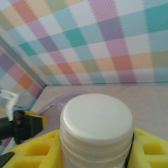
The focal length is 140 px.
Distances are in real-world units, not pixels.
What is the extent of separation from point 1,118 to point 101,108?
0.369m

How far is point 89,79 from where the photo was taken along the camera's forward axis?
2.727 ft

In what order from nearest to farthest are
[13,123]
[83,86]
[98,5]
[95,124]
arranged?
[95,124], [13,123], [98,5], [83,86]

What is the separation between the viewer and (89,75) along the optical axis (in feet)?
2.627

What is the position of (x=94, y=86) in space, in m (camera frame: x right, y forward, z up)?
(0.062, 0.809, -0.016)

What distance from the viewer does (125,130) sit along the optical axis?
0.065 meters

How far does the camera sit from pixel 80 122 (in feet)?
0.229

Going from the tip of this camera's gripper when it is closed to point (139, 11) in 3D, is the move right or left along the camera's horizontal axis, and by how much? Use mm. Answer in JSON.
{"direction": "right", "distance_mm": 178}

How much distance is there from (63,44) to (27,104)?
0.530 meters

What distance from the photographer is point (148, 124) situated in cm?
52.4

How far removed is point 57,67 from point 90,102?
0.798 meters

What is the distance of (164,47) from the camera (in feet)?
1.663

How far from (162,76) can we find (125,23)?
0.306m

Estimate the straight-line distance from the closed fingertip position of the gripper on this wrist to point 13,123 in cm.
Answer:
32.8

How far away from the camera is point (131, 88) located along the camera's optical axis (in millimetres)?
675

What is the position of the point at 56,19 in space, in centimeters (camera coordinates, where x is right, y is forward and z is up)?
(-11.8, 59.3, 27.4)

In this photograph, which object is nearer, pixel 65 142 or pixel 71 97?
pixel 65 142

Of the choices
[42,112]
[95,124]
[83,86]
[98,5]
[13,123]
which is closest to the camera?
[95,124]

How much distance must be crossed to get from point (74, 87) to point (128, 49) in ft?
1.423

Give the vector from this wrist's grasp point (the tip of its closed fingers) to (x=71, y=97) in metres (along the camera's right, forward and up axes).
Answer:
(-0.043, 0.309, -0.004)

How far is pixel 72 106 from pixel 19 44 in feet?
2.813

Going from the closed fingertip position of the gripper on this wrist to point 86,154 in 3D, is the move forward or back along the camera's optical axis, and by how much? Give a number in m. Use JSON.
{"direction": "back", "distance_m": 0.029}

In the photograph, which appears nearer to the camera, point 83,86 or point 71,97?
point 71,97

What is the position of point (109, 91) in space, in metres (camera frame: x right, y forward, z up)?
(0.135, 0.732, -0.039)

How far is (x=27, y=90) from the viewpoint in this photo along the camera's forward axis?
980mm

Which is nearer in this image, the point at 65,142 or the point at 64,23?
the point at 65,142

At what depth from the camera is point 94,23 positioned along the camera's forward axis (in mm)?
540
